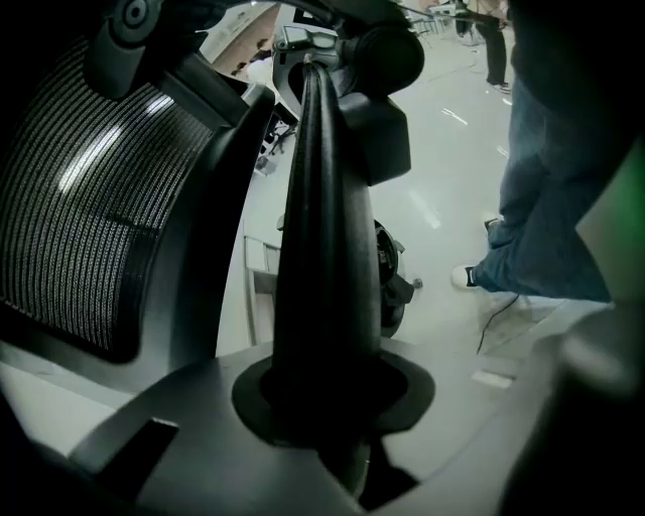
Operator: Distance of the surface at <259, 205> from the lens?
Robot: approximately 222.3 cm
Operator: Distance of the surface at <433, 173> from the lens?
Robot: approximately 93.1 cm
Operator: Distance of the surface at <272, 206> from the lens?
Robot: approximately 197.8 cm
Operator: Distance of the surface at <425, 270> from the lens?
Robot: approximately 85.4 cm
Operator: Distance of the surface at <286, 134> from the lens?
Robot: approximately 238.6 cm
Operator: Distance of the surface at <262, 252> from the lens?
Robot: approximately 93.4 cm
